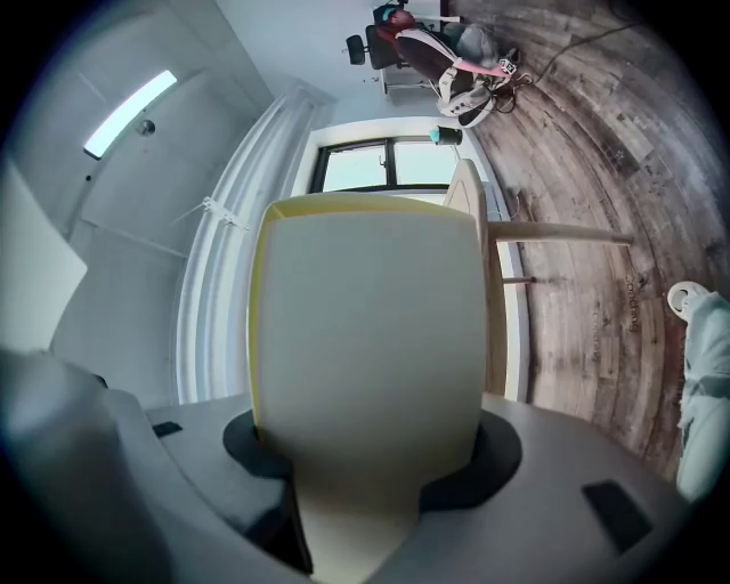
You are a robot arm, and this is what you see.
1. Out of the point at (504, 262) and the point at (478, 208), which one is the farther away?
point at (504, 262)
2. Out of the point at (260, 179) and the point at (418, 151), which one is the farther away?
point at (418, 151)
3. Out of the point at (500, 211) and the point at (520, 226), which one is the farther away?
point at (500, 211)
